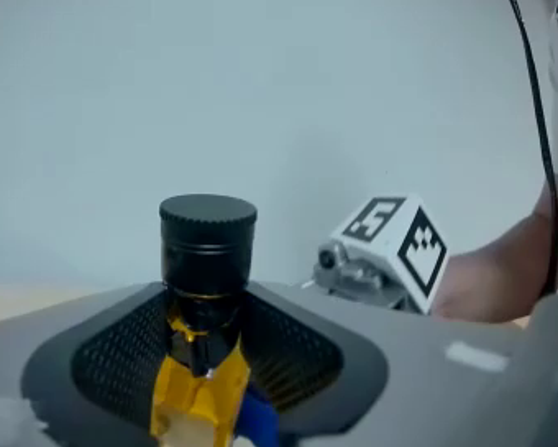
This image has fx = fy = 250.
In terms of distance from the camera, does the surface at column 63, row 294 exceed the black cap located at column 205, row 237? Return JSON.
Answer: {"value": true}
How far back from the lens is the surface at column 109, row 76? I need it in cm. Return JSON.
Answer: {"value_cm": 52}
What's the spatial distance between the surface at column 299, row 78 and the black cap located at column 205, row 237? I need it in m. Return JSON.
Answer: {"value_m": 0.74}
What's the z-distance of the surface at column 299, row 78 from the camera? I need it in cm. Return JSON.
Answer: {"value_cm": 68}
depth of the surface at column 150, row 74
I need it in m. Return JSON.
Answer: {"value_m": 0.56}
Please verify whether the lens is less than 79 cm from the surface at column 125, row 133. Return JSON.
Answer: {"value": true}
